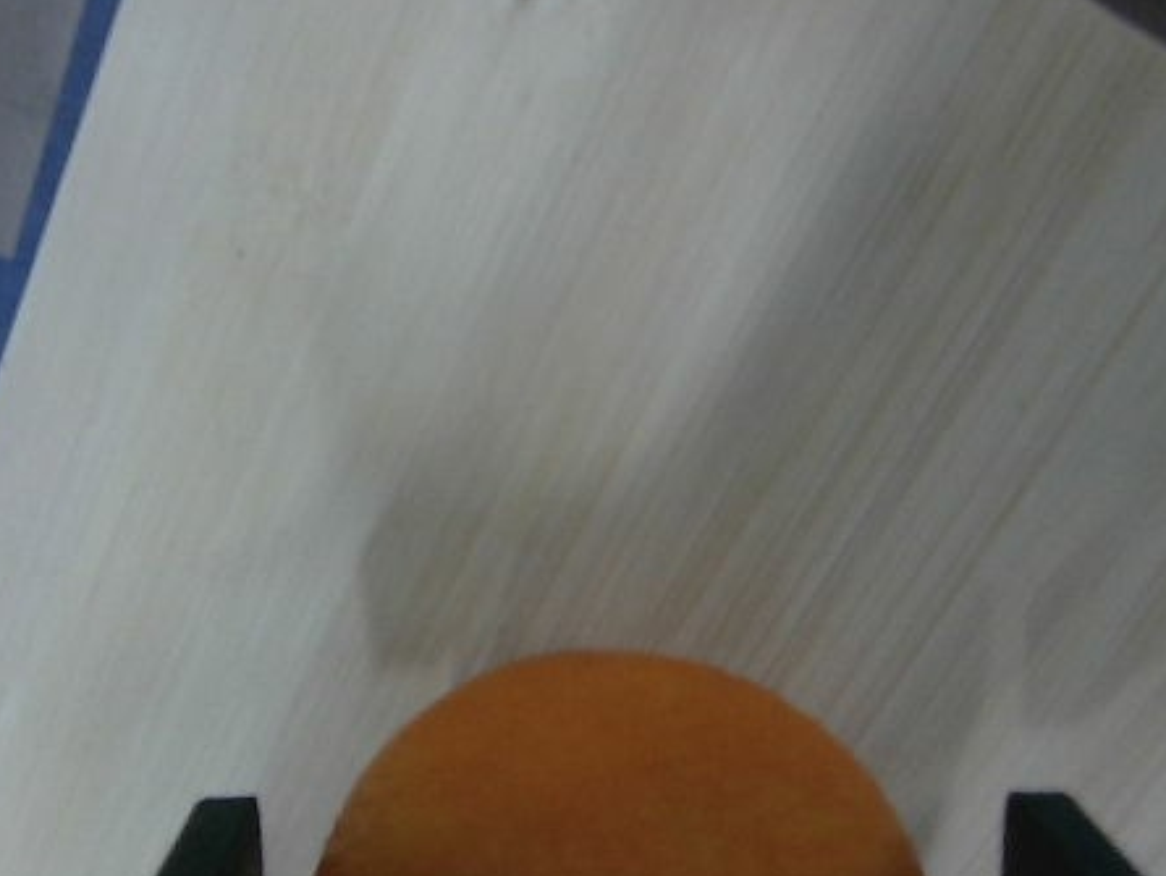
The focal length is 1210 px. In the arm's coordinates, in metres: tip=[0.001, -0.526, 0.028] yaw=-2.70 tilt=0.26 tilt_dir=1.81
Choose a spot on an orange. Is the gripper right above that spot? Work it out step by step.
Orange: at (598, 835)
Spot straight below the gripper: (618, 776)
Error right in the image ~ -0.003 m
Error up in the image ~ 0.029 m, after correcting for the viewing angle (in raw pixels, the point is below the landing spot)
Image right, in the arm's axes = (cos(yaw), sin(yaw)) = (cos(-2.70), sin(-2.70)) = (-0.904, -0.427)
Image up, in the arm's axes = (-sin(yaw), cos(yaw)) = (0.427, -0.904)
Move = error right * image right + error up * image up = -0.003 * (-0.904, -0.427) + 0.029 * (0.427, -0.904) = (0.015, -0.025) m
Goal = tip + move = (0.001, -0.526) + (0.015, -0.025) = (0.016, -0.551) m
Distance to move = sqrt(0.015**2 + (-0.025)**2) = 0.029 m
Lined up (within 0.02 m)? 0.029 >= 0.02, so no
